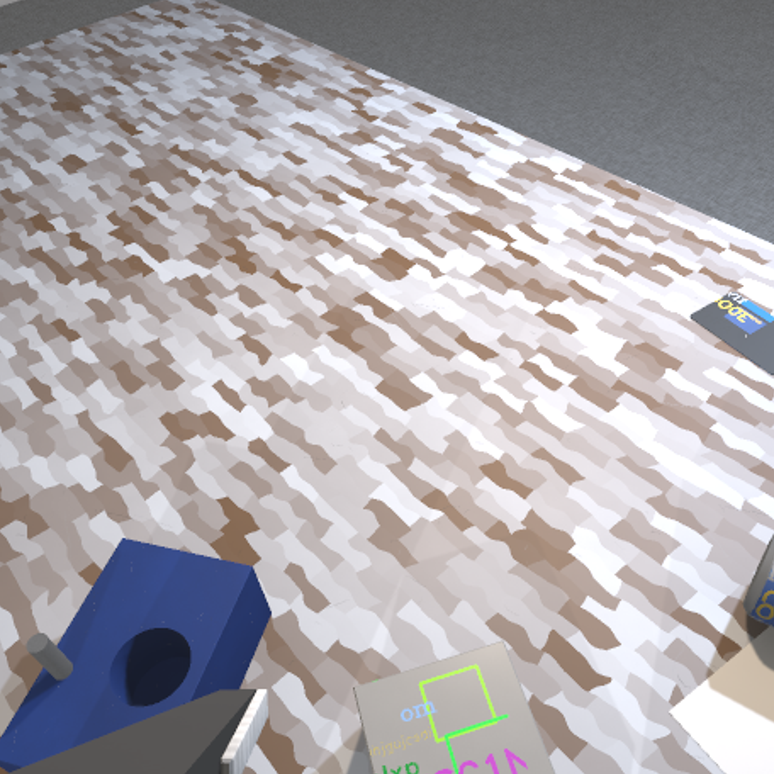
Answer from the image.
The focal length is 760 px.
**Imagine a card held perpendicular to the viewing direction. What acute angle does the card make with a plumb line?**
roughly 46°

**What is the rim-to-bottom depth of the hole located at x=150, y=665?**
roughly 36 mm

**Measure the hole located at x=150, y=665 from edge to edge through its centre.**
roughly 41 mm

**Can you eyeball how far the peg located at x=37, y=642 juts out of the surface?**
roughly 32 mm

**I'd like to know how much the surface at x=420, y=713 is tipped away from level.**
roughly 0°

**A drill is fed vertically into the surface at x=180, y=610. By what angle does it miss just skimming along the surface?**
roughly 90°

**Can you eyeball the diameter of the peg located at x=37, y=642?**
roughly 10 mm

